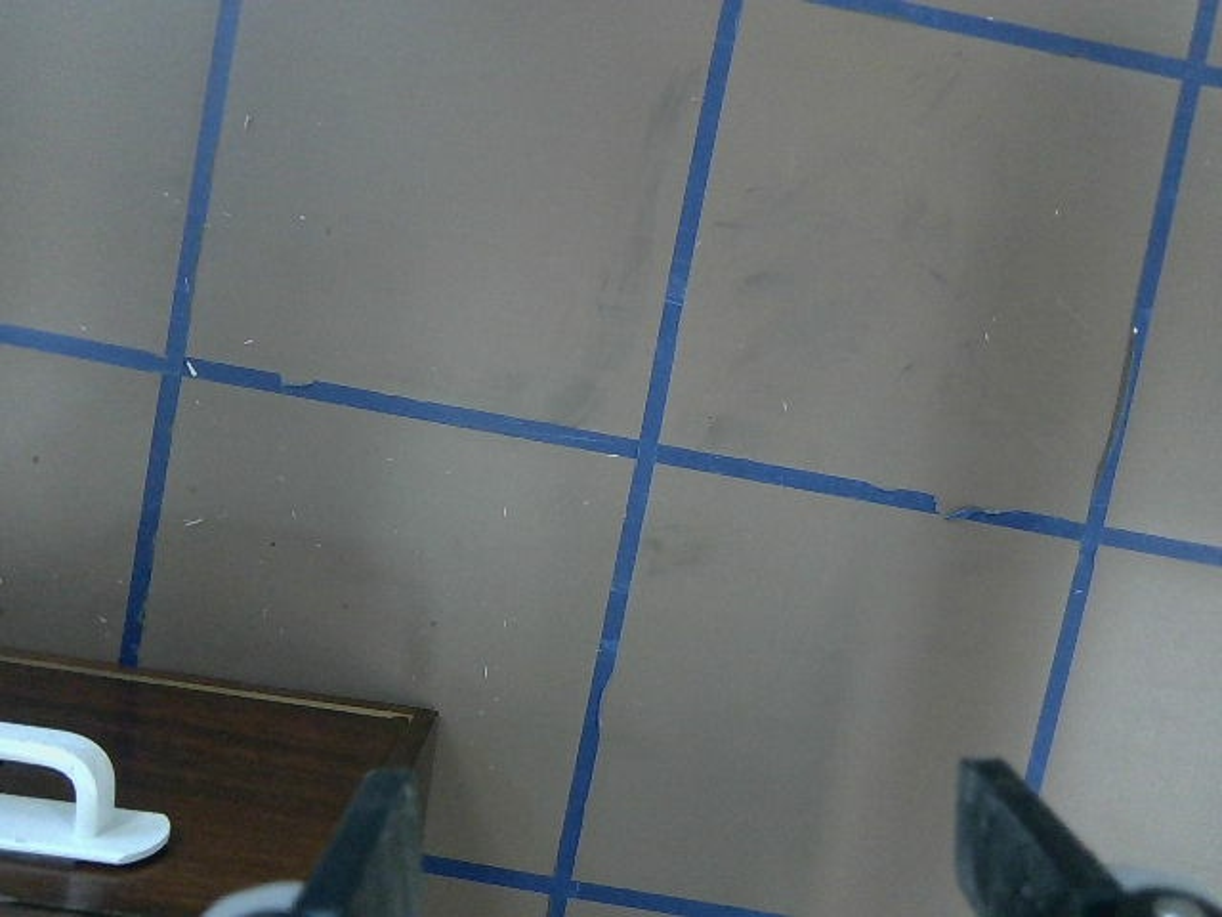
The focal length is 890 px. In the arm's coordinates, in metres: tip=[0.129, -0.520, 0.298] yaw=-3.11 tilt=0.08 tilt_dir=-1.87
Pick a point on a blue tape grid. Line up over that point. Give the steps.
Blue tape grid: at (1093, 533)
Where the gripper would land: (628, 559)
Gap right in the picture ~ 0.243 m
Gap up in the picture ~ 0.007 m
Picture right, in the arm's axes = (cos(yaw), sin(yaw)) = (cos(-3.11), sin(-3.11)) = (-1.000, -0.032)
Picture up, in the arm's axes = (-sin(yaw), cos(yaw)) = (0.032, -1.000)
Move = gap right * picture right + gap up * picture up = 0.243 * (-1.000, -0.032) + 0.007 * (0.032, -1.000) = (-0.243, -0.015) m
New position = tip + move = (0.129, -0.520) + (-0.243, -0.015) = (-0.114, -0.535) m
Distance to move = sqrt((-0.243)**2 + (-0.015)**2) = 0.243 m
Lined up to begin with (within 0.02 m)? 0.243 >= 0.02, so no
